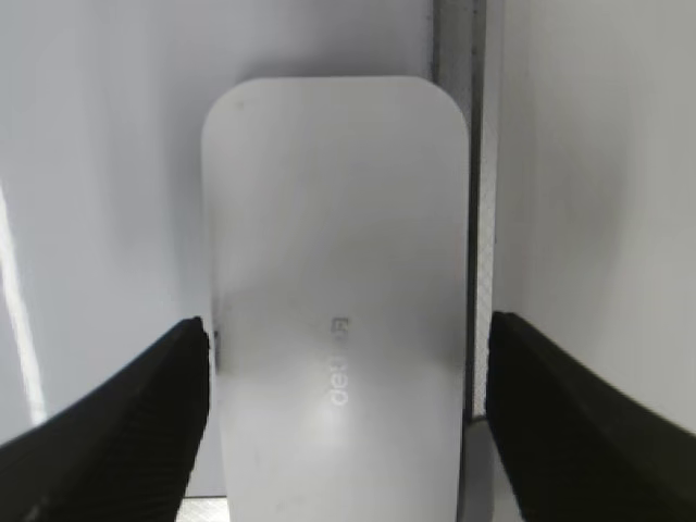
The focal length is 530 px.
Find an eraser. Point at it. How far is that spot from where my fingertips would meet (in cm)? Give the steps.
Where the fingertips would meet: pixel (345, 353), depth: about 12.1 cm
Eraser: pixel (338, 295), depth: about 13.3 cm
Forward = object depth - fingertip depth = 13.3 - 12.1 = 1.2 cm
Right of the fingertips: about -0.2 cm
Down from the fingertips: about -1.2 cm
Straight-line distance = sqrt(forward^2 + right^2 + down^2) = sqrt(1.2^2 + (-0.2)^2 + (-1.2)^2) = 1.7 cm
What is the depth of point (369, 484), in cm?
14.4
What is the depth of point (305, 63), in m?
0.146
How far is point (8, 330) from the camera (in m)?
0.164
